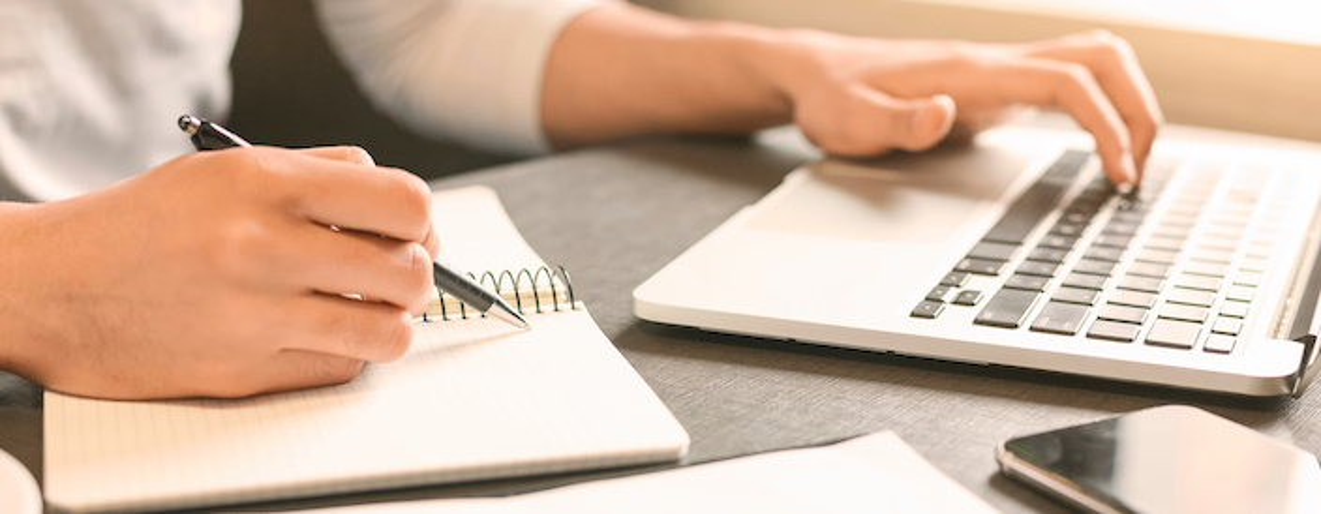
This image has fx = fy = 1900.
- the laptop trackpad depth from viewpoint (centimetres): 71.8
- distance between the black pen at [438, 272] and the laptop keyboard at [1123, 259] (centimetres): 23.1
